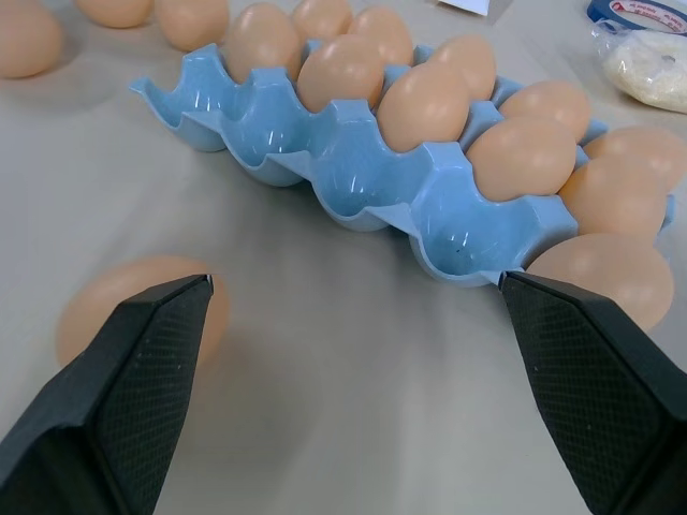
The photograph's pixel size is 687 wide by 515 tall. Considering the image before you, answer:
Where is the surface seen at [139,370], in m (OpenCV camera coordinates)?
(-0.030, 0.017, 0.064)

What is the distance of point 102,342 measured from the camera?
6.6cm

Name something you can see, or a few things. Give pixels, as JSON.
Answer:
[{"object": "single egg", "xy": [114, 290]}]

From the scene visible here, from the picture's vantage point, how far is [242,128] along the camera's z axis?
0.678 ft

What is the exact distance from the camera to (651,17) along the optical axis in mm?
450

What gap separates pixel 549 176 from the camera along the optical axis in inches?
7.17

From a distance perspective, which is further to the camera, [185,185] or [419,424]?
[185,185]

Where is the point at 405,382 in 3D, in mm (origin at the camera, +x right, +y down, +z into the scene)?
(24, 44, 148)

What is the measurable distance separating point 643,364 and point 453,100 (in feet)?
0.542

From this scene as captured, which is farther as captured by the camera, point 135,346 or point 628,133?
point 628,133

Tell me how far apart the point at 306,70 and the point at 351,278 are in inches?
4.64

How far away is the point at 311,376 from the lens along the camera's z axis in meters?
0.146

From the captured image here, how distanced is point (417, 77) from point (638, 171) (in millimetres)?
106

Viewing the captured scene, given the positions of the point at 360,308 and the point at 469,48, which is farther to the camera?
the point at 469,48

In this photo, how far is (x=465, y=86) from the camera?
20.5 cm

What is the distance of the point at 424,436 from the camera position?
0.136m

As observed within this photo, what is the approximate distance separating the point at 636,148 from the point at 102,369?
9.26 inches

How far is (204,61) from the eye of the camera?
0.725 feet
